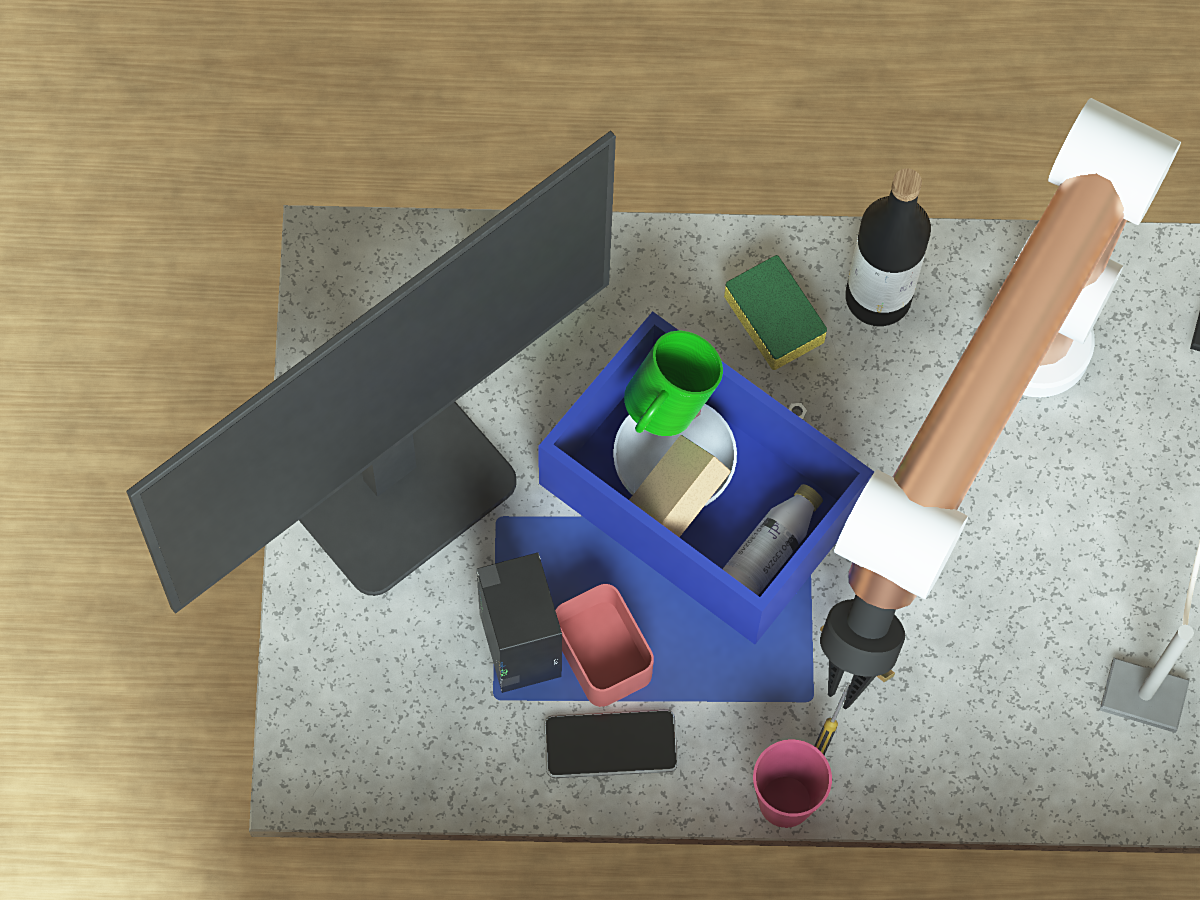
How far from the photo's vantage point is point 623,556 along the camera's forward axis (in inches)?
133.54

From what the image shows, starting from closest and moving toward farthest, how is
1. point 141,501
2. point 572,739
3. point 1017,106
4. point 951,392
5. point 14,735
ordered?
point 141,501, point 951,392, point 572,739, point 14,735, point 1017,106

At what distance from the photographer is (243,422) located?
2920mm

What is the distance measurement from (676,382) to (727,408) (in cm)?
8.0

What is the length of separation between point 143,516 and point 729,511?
0.748 meters

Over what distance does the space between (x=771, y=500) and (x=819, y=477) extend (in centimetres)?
6.1

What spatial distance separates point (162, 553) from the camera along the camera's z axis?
304.4 cm

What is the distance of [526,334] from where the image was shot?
328.8 cm

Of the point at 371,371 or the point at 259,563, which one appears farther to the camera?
the point at 259,563

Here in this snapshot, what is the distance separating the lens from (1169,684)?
10.944ft

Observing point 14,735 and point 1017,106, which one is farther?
point 1017,106

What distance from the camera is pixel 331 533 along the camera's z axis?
3.386 meters

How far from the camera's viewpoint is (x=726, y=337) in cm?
348.6

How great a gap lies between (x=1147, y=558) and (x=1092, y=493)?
0.310 feet

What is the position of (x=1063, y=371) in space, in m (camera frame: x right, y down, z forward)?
(0.516, -0.087, 3.440)

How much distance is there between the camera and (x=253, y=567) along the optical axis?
13.348 ft

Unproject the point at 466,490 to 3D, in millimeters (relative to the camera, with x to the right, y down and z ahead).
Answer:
(-147, 45, 3406)

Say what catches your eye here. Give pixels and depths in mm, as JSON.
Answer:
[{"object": "cup", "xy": [791, 782], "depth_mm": 3302}, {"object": "bottle", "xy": [774, 540], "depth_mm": 3347}]
